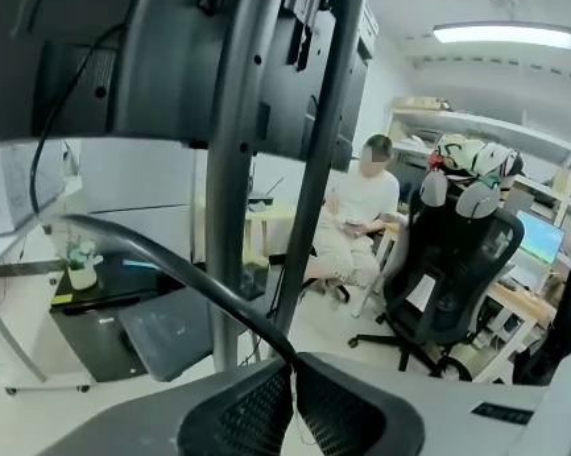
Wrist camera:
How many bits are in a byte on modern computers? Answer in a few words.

Eight bits

how far is the spot at x=127, y=320 from the spot at x=354, y=278 in real life
I need it in cm. Round it. Say it as you would aloud.

One hundred eighteen centimetres

Work out how far the spot at x=127, y=320 is from the camera's viewpoint. I need it in cm. Round it. Say it as you would aloud.

Thirty-seven centimetres

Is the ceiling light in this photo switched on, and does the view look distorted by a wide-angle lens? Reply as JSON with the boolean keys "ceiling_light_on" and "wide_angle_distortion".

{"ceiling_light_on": true, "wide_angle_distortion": true}

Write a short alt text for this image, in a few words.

Wide-angle view of a cluttered office workspace

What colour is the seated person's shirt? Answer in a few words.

White

